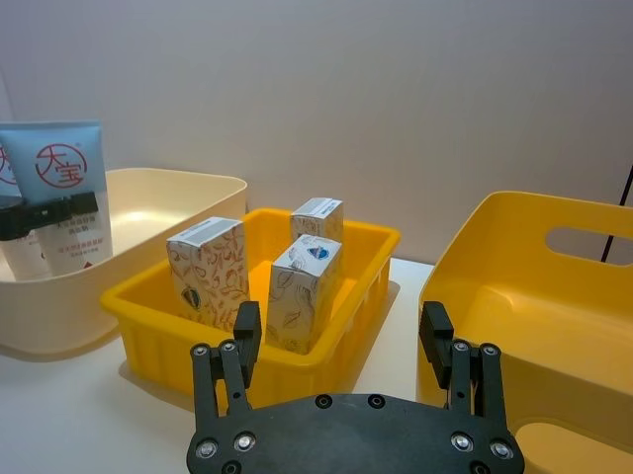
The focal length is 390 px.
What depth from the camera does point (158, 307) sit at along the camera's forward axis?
33.1 cm

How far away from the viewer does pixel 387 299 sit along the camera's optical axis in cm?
43.0

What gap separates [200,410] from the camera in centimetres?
13.0

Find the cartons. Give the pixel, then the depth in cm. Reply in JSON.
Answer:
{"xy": [305, 286], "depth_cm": 26.4}

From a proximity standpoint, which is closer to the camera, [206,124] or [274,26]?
[274,26]

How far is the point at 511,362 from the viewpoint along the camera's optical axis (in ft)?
0.55

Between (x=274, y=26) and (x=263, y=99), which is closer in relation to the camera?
(x=274, y=26)

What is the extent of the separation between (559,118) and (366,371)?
0.33 metres

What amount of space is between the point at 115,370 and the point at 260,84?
14.96 inches

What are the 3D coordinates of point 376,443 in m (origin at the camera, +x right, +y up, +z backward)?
(0.016, -0.058, -0.108)

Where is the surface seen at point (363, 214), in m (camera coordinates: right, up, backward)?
(0.061, 0.030, -0.526)

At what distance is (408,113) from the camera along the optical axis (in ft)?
1.50

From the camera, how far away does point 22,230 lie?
0.32 m

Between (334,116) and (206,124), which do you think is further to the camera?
(206,124)

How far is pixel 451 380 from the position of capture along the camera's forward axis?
139 millimetres

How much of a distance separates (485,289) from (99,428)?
385 mm

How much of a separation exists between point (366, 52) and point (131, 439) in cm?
43.9

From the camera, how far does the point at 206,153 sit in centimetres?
58.8
